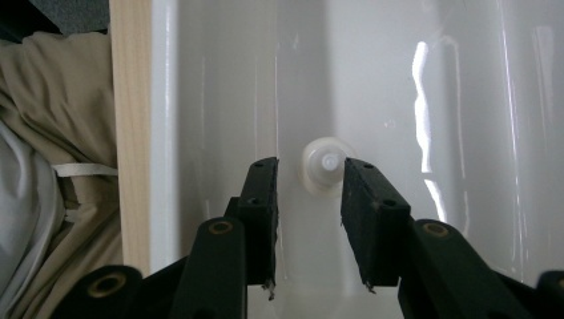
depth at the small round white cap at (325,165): 7.4 in.
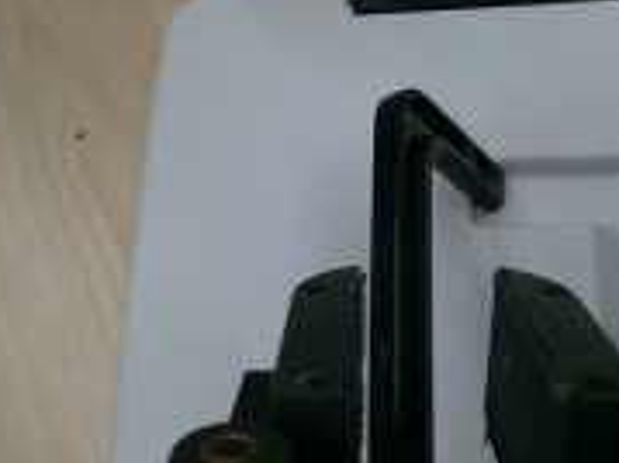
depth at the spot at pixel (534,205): 7.0 in.
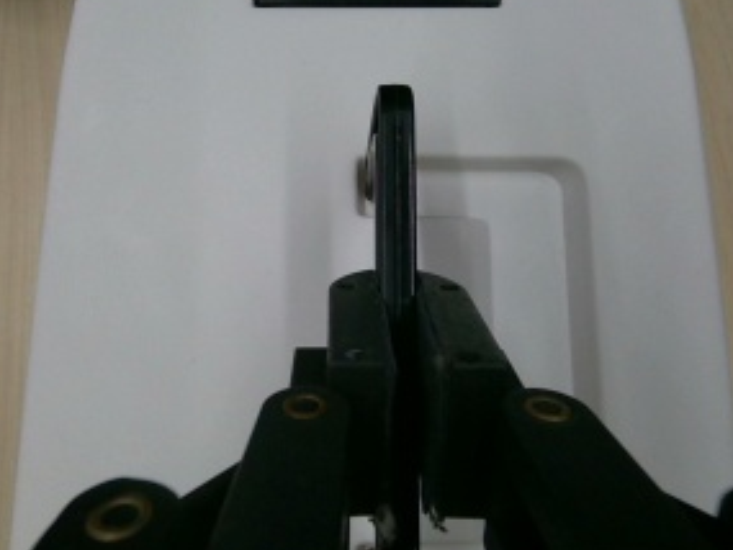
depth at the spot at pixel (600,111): 6.9 in.
